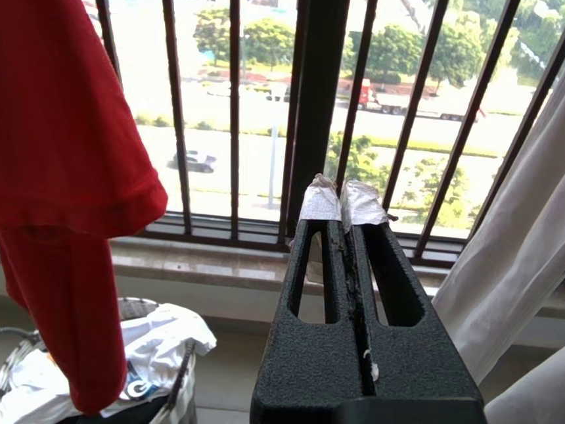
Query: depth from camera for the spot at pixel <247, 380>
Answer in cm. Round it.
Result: 100 cm
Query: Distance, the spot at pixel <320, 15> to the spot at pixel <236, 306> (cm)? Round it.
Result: 68 cm
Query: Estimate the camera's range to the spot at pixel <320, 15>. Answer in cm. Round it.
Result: 73 cm
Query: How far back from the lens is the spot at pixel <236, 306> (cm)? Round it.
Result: 105 cm
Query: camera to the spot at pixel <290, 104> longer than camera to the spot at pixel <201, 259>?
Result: Nope
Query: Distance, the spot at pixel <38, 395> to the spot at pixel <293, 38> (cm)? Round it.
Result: 77 cm
